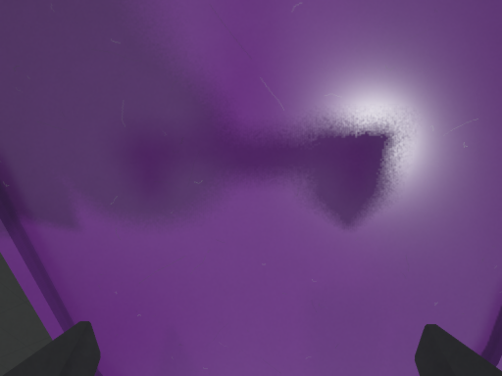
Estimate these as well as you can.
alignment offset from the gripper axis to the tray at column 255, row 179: left by 1 mm / up by 34 mm
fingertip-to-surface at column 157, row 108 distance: 81 mm
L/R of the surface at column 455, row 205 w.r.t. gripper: right
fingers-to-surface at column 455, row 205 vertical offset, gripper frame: up by 23 mm
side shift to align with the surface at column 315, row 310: right by 27 mm
